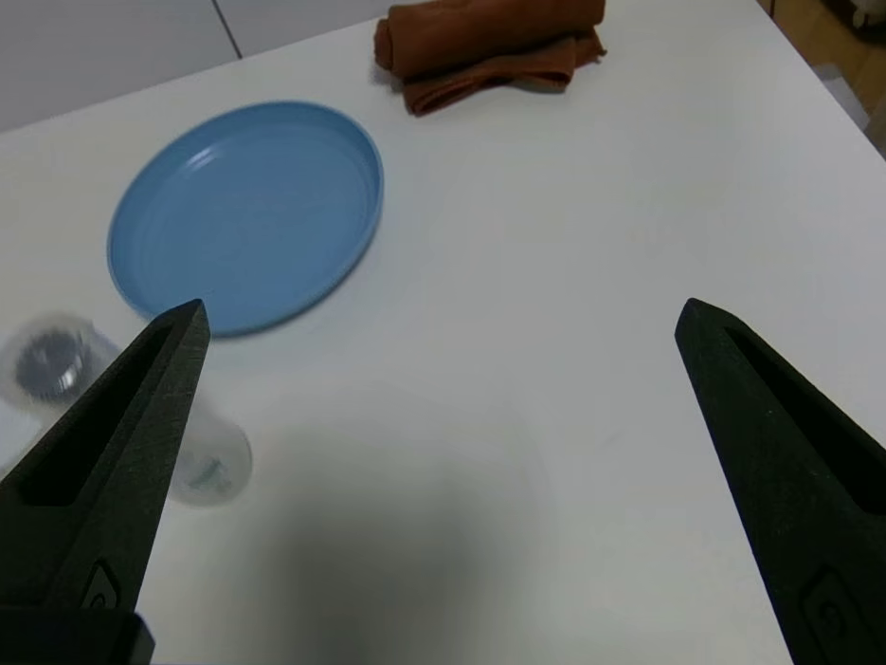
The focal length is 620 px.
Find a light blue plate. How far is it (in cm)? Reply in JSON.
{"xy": [245, 219], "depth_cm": 44.6}
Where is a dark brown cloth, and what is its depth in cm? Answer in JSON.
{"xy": [461, 46], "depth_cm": 43.2}
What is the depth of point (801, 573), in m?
0.079
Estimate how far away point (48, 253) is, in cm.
48.3
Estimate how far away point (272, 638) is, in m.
0.307
